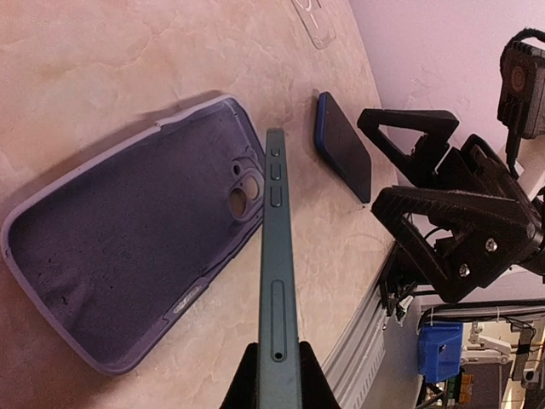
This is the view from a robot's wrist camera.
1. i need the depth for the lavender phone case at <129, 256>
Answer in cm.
11.5
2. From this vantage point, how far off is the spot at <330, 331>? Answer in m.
0.263
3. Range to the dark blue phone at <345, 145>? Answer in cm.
31.0
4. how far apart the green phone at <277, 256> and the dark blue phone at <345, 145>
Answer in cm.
24.0
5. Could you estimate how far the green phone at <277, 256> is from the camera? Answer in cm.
9.6
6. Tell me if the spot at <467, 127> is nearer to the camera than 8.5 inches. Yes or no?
No
